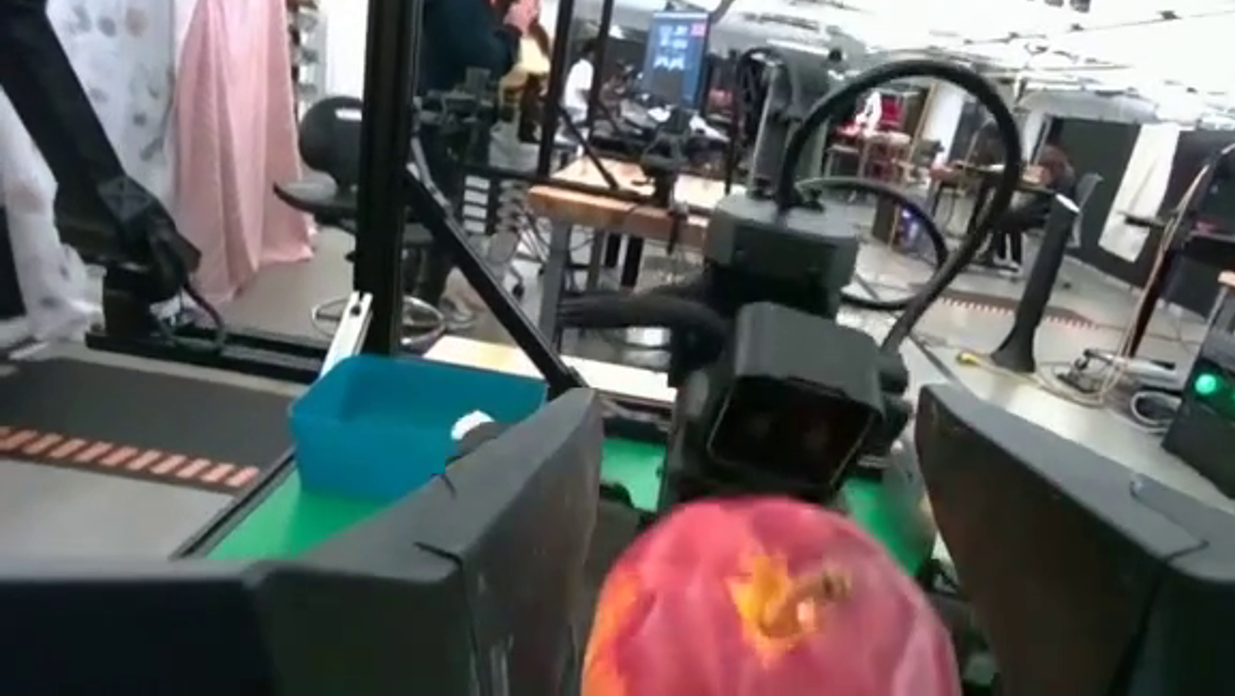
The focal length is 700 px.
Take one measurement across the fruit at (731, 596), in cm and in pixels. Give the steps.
Physical size: about 6.3 cm
Edge pixels: (600, 596), (925, 596)
Size in pixels = 925 - 600 = 325 px
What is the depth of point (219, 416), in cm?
215.1
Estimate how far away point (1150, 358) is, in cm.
414.5
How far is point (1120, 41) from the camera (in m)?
4.850
